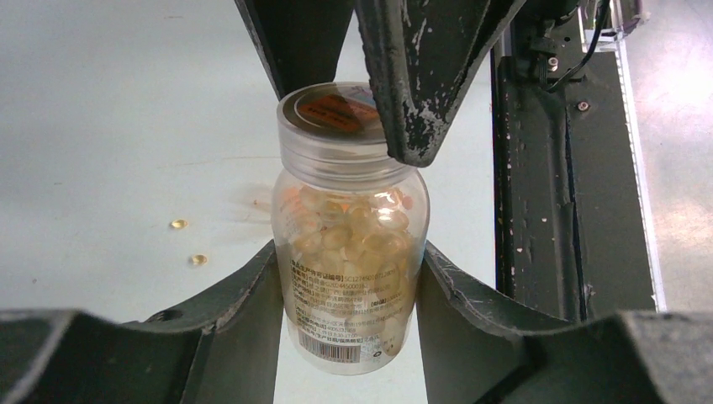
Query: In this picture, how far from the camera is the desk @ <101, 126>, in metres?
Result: About 0.412m
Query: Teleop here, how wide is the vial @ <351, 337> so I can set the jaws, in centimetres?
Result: About 4.8cm
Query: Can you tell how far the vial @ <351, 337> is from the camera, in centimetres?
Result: About 11.5cm
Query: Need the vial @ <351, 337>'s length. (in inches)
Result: About 3.8in
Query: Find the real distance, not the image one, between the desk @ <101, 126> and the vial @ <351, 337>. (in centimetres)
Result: About 43.8cm
